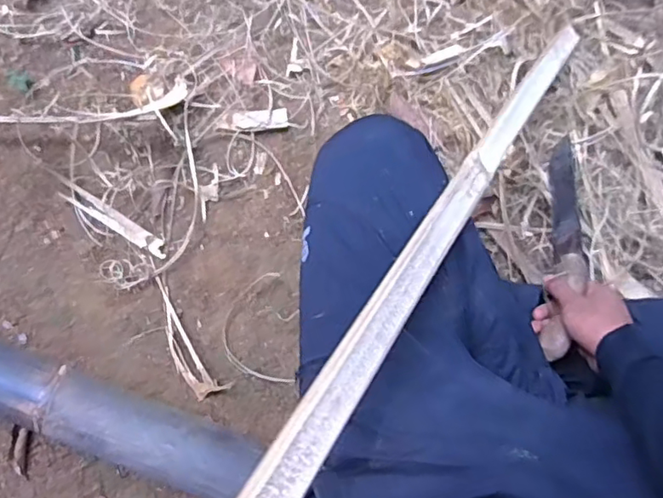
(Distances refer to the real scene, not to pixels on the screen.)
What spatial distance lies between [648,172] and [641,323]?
28.0 centimetres

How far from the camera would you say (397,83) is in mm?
851

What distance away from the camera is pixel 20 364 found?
638 millimetres

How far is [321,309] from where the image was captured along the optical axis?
54.1cm

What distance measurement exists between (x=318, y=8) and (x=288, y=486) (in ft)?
2.44

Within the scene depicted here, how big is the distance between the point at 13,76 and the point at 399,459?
0.74m

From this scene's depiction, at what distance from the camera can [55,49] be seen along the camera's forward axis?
838 mm

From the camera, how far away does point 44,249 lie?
0.76 m

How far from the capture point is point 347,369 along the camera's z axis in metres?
0.41

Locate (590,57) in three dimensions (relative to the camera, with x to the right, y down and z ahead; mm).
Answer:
(373, -277, 900)

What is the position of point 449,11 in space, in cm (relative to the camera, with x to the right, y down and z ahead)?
(17.2, -35.3, 90.4)

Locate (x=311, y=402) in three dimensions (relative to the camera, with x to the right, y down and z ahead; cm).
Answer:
(-1.4, 10.2, 37.9)

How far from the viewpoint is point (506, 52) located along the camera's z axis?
88.5 centimetres

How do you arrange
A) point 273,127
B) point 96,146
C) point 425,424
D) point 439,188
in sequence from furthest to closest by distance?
point 273,127, point 96,146, point 439,188, point 425,424

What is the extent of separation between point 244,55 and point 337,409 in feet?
2.02

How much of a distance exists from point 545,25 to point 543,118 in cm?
15.1

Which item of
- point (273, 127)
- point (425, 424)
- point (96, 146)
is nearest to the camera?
point (425, 424)

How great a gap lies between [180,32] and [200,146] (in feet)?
0.59

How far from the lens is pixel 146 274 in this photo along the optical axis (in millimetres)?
749

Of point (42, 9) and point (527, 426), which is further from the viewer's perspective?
point (42, 9)

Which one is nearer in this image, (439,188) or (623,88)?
(439,188)

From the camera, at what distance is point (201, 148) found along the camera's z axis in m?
0.82

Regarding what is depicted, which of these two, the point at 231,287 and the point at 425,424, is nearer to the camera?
the point at 425,424
